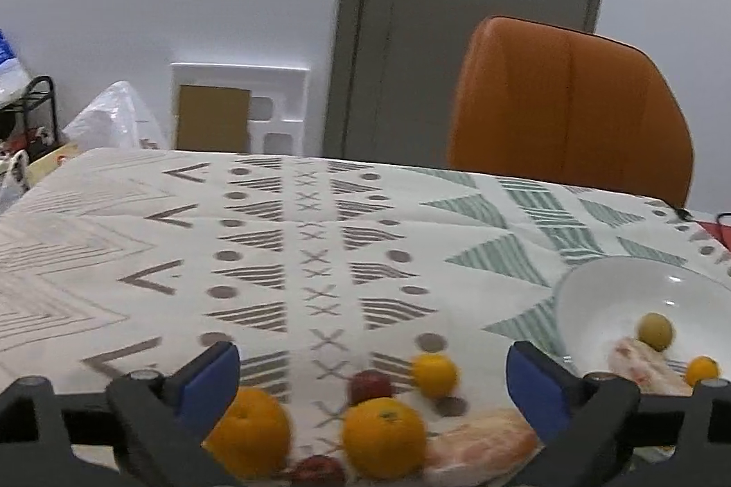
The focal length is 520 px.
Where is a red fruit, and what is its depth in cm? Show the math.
Pixel: (366, 385)
Edges: (347, 390), (390, 380)
Size in the image = sqrt((390 - 347)**2 + (390 - 380)**2) = 44 px
Physical size ~ 2.2 cm
Depth = focal length * physical size / size in the image = 520 * 2.2 / 44 = 26.0 cm
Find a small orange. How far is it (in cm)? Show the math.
Pixel: (436, 375)
Edges: (411, 376), (459, 376)
Size in the image = 459 - 411 = 48 px
Physical size ~ 2.6 cm
Depth = focal length * physical size / size in the image = 520 * 2.6 / 48 = 28.2 cm
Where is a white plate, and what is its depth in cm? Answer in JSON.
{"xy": [605, 297], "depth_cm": 33.1}
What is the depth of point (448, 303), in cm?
33.5
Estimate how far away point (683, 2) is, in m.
1.142
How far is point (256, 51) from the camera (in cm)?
158.9
